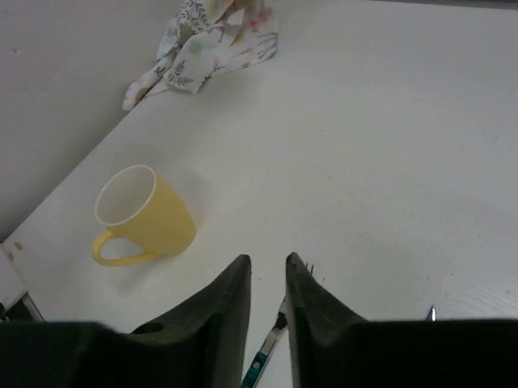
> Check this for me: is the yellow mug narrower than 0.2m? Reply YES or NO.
YES
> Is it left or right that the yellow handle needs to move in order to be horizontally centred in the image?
right
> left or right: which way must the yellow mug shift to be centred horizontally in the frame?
right
